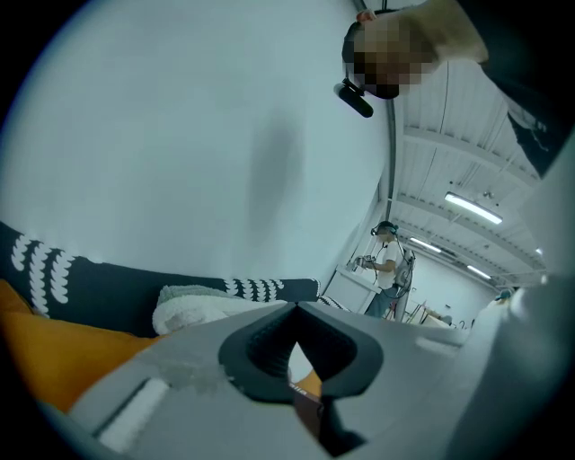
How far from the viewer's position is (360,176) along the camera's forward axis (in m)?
0.997

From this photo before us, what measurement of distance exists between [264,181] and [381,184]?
2733 mm

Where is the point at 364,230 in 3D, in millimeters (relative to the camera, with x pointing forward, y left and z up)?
(2765, -1560, 68)

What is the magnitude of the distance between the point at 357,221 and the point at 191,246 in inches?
54.95

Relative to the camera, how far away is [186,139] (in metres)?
0.216

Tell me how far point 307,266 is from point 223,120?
0.810 m

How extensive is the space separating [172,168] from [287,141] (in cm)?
34.8

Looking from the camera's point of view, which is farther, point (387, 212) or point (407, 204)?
point (387, 212)

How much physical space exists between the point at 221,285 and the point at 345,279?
120.1 centimetres

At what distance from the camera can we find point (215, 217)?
1.109 ft

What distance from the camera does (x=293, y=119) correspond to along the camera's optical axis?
38.4 cm

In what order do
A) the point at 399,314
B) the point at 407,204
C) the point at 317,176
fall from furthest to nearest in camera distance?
the point at 407,204 → the point at 399,314 → the point at 317,176

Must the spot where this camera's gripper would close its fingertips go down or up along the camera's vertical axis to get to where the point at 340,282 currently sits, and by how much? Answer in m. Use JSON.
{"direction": "down", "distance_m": 0.444}

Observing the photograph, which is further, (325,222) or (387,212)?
(387,212)

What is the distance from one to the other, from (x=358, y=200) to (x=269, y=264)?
1021 mm

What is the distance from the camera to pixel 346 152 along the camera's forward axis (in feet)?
2.314

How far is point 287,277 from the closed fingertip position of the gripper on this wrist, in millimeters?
632

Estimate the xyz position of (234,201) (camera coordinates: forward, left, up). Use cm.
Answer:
(36.4, 16.4, 9.1)

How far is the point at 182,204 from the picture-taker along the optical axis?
266 millimetres

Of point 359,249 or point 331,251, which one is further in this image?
point 359,249

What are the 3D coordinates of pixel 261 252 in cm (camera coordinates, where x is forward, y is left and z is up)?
(51.4, 11.9, -7.5)

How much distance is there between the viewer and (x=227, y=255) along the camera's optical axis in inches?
16.06

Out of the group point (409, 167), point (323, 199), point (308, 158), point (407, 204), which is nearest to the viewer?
point (308, 158)

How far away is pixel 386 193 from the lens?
2.521m

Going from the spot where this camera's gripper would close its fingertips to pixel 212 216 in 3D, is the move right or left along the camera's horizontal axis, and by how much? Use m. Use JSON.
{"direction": "left", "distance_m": 0.223}

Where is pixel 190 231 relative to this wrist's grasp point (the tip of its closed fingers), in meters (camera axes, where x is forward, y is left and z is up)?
(0.191, 0.268, 0.059)

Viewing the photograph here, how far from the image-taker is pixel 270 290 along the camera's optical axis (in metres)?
0.551
